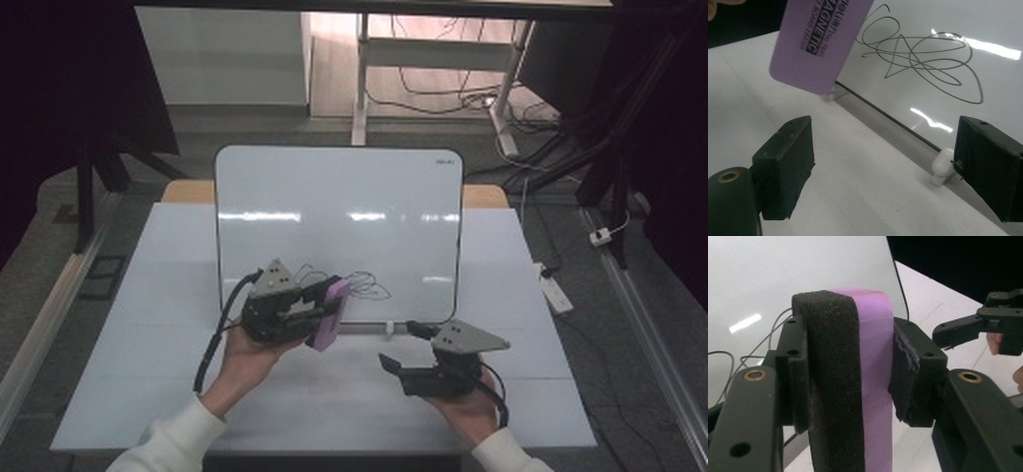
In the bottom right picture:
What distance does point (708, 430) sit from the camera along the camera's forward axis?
0.071m

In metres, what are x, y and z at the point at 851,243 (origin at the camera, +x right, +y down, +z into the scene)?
(-0.014, -0.109, 0.255)

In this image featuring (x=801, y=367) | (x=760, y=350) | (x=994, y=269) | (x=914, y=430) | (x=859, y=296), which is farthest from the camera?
(x=994, y=269)

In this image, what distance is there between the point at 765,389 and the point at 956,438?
0.059 meters

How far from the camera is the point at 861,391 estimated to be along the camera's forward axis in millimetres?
105

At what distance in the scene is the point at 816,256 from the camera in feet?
0.724

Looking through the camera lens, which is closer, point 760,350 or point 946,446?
point 946,446

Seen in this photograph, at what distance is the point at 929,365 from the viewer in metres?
0.087

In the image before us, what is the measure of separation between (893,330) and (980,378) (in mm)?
37

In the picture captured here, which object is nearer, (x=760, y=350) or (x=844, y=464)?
(x=844, y=464)

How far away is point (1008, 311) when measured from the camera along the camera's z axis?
0.720 ft

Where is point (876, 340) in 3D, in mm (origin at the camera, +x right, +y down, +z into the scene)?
(4, -6, 103)

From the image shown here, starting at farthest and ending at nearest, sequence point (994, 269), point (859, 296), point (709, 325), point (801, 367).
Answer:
point (994, 269) → point (709, 325) → point (859, 296) → point (801, 367)

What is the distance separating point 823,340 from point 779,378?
24 millimetres

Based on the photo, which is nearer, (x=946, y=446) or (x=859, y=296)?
(x=946, y=446)

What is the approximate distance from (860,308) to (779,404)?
4.9cm

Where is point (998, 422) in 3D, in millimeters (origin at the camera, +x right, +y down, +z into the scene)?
(31, 16, 65)

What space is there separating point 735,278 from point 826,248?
3.66 inches

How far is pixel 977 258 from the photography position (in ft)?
2.968

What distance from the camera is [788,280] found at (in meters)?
0.198

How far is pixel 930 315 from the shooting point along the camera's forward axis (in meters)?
0.422

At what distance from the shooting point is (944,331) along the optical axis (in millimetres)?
221

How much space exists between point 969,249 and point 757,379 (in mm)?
978
